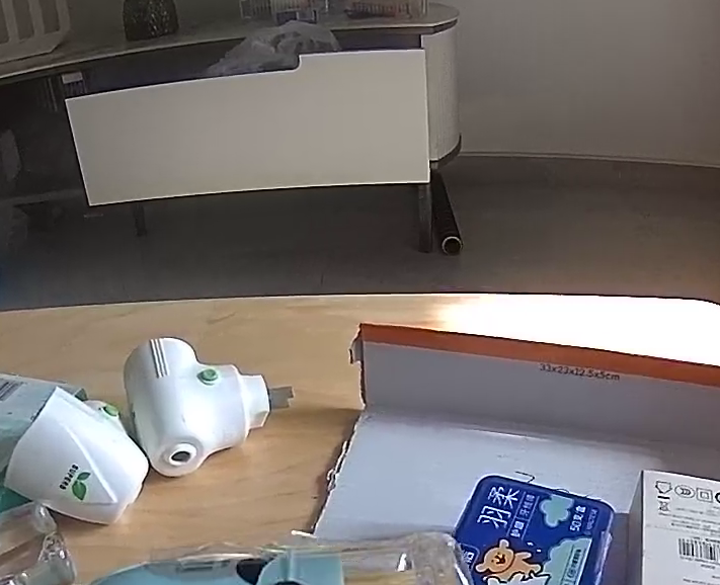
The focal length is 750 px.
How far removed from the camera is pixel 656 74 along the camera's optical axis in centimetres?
154.1

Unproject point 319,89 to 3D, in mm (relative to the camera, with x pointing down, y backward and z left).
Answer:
(-323, -1169, 58)

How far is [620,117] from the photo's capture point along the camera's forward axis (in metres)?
1.608

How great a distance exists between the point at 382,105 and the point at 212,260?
47.8 cm

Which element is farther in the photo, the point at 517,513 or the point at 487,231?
the point at 487,231

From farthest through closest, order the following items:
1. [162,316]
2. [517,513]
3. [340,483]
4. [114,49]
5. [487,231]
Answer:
1. [487,231]
2. [114,49]
3. [162,316]
4. [340,483]
5. [517,513]

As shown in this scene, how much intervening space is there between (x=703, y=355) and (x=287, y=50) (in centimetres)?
93.7

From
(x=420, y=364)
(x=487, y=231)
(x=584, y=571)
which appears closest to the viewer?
(x=584, y=571)

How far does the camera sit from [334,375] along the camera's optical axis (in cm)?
42.3

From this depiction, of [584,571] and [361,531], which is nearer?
[584,571]

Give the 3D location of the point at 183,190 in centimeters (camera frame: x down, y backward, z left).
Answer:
(-18.0, -127.0, 29.6)

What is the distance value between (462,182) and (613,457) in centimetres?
140.2

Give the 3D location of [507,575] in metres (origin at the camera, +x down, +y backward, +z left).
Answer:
(0.096, -0.247, -0.053)

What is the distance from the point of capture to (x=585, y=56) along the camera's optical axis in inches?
60.68

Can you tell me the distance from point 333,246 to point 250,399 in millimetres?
1124

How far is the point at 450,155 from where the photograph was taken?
137.7 cm

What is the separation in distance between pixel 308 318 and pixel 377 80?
76.9cm

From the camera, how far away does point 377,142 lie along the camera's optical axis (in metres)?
1.219

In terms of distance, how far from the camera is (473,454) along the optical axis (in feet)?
1.156

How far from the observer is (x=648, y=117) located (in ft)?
5.242

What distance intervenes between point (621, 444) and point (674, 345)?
11.6 centimetres

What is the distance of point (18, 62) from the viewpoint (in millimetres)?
1398

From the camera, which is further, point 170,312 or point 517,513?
point 170,312
